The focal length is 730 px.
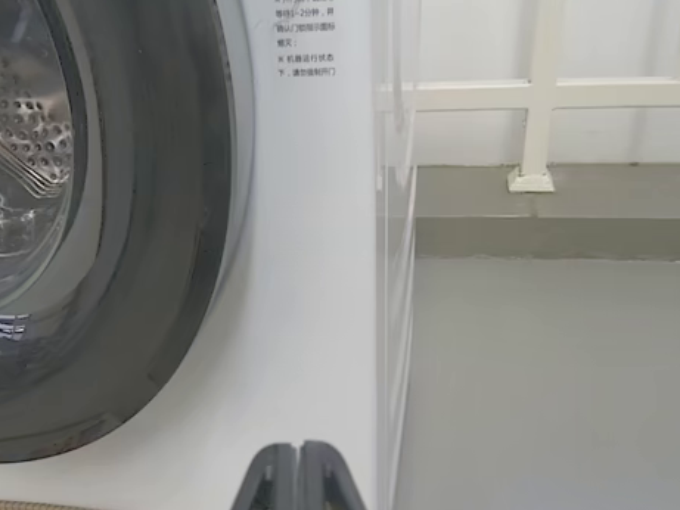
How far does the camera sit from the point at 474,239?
116.0 cm

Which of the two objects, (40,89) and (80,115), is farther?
(40,89)

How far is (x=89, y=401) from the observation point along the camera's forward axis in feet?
1.317

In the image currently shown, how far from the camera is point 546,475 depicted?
723mm

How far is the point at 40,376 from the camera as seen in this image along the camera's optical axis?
40.4cm

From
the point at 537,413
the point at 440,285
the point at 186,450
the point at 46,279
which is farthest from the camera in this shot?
the point at 440,285

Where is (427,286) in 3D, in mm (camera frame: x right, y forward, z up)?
(124, 1087, -48)

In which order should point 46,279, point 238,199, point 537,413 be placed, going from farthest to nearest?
point 537,413
point 46,279
point 238,199

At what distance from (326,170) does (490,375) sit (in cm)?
57.1

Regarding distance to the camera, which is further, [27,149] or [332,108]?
[27,149]

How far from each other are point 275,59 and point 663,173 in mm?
1054

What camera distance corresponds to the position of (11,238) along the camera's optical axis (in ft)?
1.535

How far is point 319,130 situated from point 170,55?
3.21 inches

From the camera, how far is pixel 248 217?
1.279 ft

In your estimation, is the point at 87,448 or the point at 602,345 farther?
the point at 602,345

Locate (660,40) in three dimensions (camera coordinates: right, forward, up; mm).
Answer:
(450, 1117, 301)

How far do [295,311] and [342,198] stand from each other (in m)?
0.073

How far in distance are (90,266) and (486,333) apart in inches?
26.40

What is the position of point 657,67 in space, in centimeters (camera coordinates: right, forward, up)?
(45.4, 113.4, 26.8)

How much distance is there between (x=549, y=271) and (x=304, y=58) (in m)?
0.839

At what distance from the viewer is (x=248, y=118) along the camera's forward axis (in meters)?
0.354

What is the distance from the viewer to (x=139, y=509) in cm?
50.4

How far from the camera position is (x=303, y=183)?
0.377 meters
